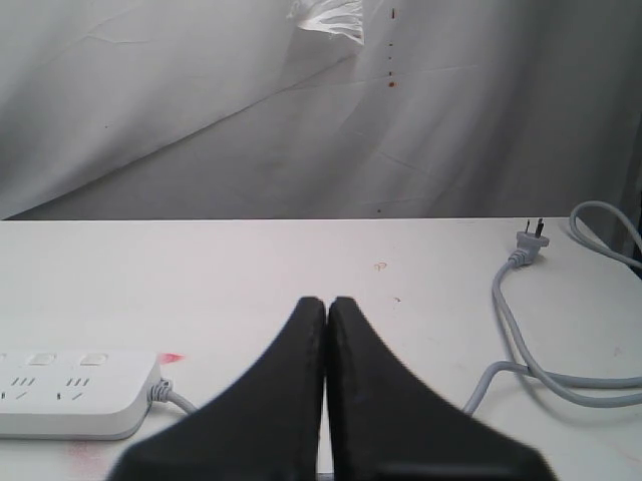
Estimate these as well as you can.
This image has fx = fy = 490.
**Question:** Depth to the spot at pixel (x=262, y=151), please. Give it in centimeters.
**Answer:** 89.9 centimeters

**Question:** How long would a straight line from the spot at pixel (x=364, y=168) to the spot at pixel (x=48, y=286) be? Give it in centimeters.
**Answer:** 54.7 centimeters

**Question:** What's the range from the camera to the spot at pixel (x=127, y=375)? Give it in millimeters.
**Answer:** 376 millimeters

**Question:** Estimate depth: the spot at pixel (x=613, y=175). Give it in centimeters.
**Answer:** 87.8 centimeters

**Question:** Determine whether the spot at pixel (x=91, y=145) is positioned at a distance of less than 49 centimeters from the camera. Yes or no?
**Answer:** No

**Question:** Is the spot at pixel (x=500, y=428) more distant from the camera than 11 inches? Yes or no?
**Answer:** Yes

